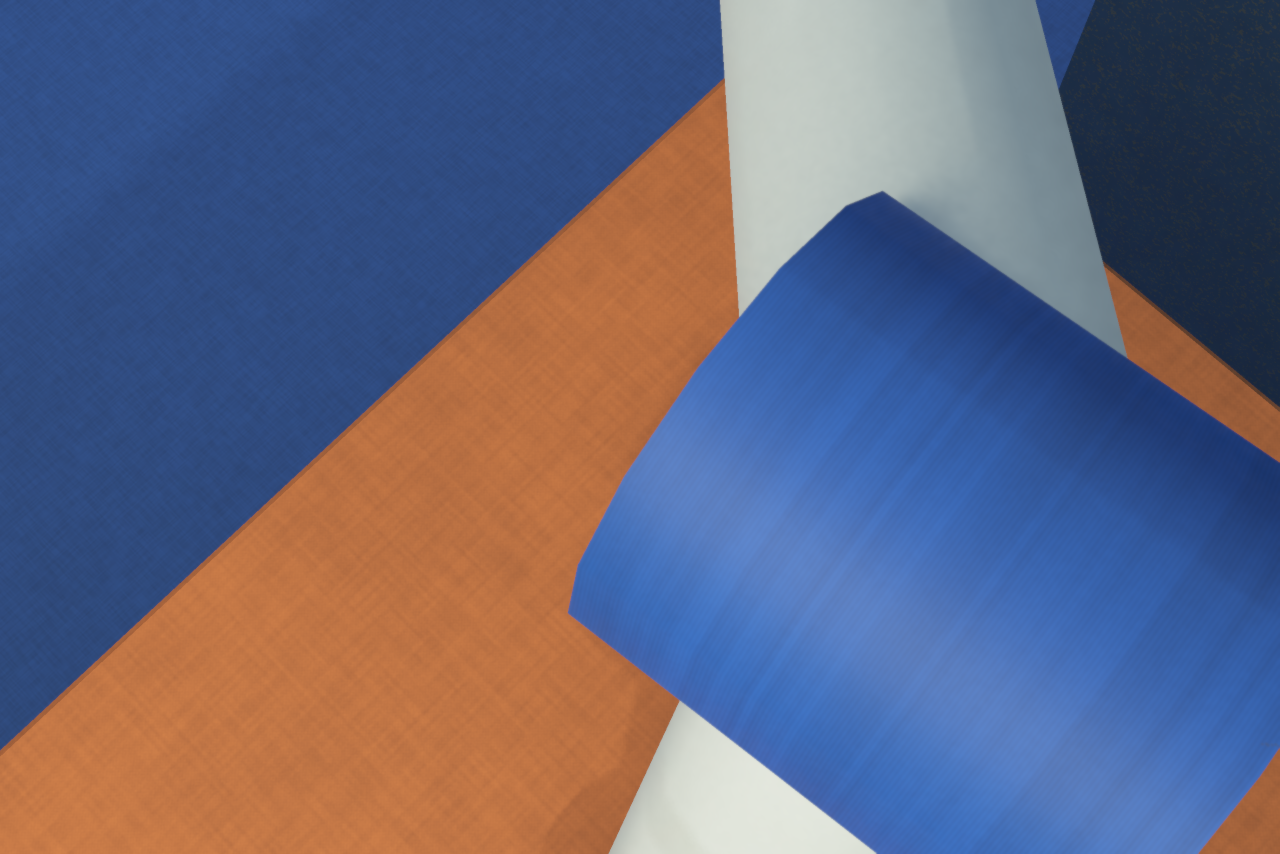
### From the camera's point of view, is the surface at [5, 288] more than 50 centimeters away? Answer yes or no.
Yes

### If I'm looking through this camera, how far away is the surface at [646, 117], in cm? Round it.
About 123 centimeters

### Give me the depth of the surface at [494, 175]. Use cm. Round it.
About 122 centimeters

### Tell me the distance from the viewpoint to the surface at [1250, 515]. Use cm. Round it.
About 15 centimeters

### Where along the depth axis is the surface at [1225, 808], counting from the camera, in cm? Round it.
About 15 centimeters

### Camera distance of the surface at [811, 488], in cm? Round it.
About 15 centimeters

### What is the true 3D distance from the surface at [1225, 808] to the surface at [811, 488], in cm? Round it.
About 4 centimeters

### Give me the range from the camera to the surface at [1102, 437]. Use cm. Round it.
About 16 centimeters

